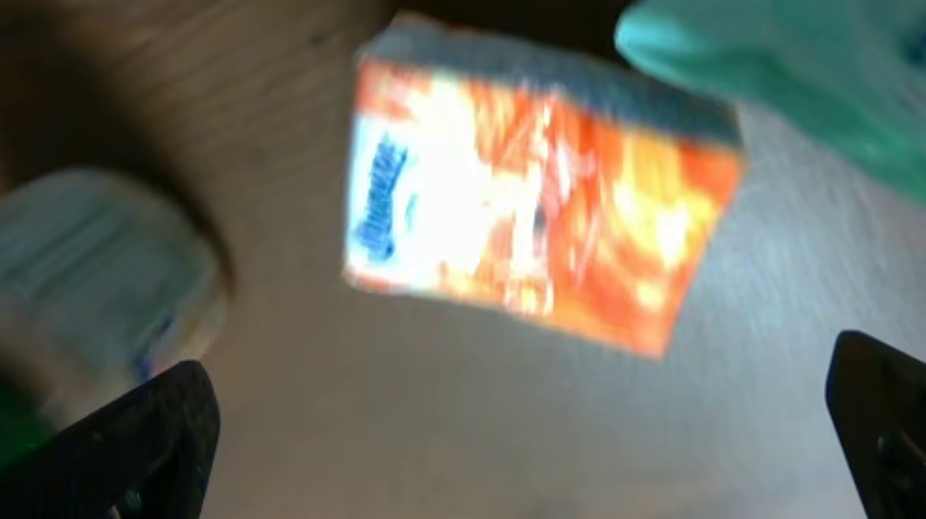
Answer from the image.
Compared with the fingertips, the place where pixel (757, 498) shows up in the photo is lower.
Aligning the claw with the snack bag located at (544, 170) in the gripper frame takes 0.7 cm to the right and 2.8 cm up.
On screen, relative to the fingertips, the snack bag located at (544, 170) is higher.
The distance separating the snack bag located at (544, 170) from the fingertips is 3.9 cm.
